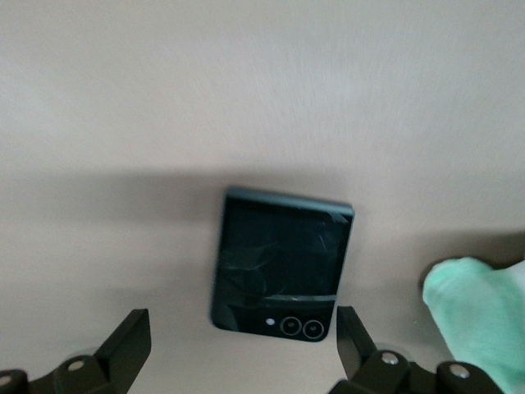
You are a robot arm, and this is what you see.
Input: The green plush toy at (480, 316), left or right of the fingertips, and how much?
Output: Right by 10.8 centimeters.
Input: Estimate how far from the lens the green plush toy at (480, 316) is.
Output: 14.1 centimeters.
